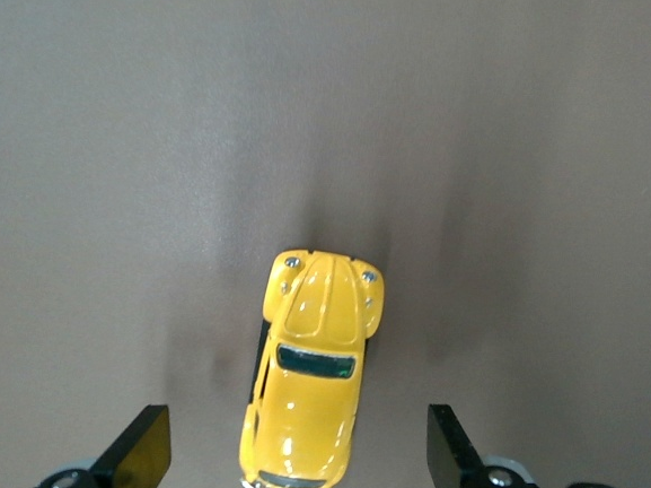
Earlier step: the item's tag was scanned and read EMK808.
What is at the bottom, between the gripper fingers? A yellow toy car
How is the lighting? Dim and soft, with faint shadows
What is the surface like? Plain, smooth and grey
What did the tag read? The tag read EMK808.
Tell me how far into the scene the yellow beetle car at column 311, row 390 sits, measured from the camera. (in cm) 16.3 cm
